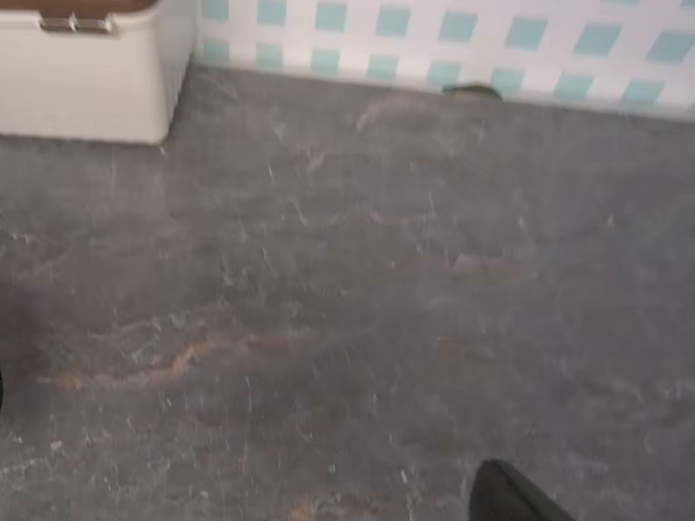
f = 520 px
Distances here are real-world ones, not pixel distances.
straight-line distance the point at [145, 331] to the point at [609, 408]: 0.299 meters
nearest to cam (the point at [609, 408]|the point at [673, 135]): The point at [609, 408]
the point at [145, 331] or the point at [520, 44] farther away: The point at [520, 44]
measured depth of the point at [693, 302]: 0.439 meters
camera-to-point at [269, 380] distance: 0.346 meters
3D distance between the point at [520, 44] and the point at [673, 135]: 0.146 meters
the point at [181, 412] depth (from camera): 0.323 meters
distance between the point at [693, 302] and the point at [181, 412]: 0.360 meters
